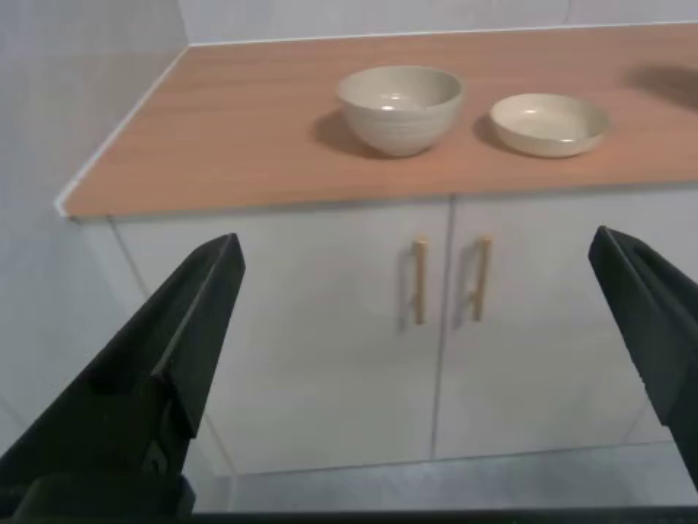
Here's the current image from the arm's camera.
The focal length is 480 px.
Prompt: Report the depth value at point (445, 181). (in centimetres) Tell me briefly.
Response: Point (445, 181) has a depth from the camera of 50.2 centimetres.

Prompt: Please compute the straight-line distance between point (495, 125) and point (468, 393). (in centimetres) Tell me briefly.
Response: Taking depth into account, point (495, 125) and point (468, 393) are 46.7 centimetres apart.

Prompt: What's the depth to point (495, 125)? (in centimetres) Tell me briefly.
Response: Point (495, 125) has a depth from the camera of 56.3 centimetres.

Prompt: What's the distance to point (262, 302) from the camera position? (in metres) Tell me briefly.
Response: From the viewpoint of this photo, point (262, 302) is 0.645 metres away.

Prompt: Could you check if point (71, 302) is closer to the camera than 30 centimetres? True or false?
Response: false

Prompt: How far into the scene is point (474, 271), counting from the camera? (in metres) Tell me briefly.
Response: The estimated depth of point (474, 271) from the camera is 0.617 metres.

